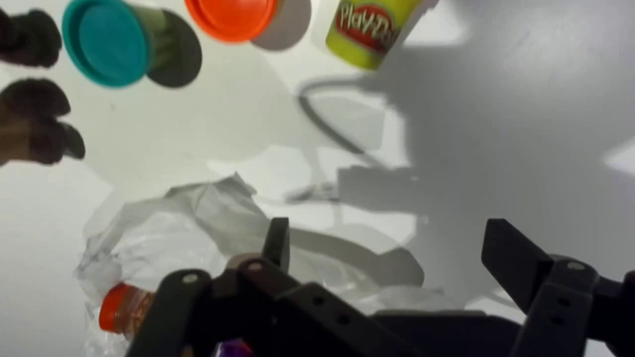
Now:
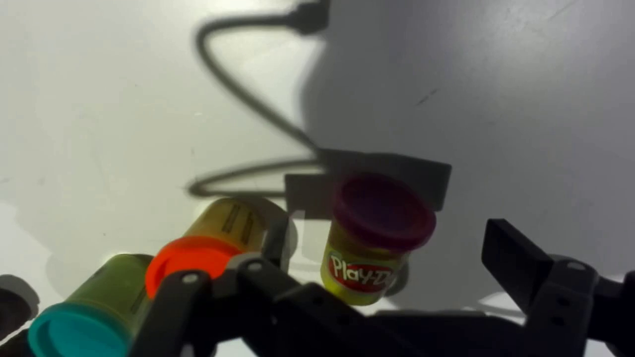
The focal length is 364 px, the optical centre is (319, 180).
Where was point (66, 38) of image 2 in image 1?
out of view
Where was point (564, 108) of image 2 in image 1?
out of view
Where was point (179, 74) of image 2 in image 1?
out of view
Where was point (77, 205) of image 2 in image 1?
out of view
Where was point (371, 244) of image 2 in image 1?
out of view
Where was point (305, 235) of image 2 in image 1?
[317, 21]
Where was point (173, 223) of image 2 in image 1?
out of view
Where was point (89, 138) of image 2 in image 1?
out of view
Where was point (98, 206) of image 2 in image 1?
out of view
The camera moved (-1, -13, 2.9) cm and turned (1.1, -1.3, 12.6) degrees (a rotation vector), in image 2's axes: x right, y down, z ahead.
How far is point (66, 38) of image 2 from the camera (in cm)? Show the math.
Same point in image 1: out of view, so can't triangulate
Depth by eye ~ 17.2 cm
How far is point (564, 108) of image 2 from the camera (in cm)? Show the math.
Same point in image 1: out of view, so can't triangulate
Depth by eye ~ 17.5 cm
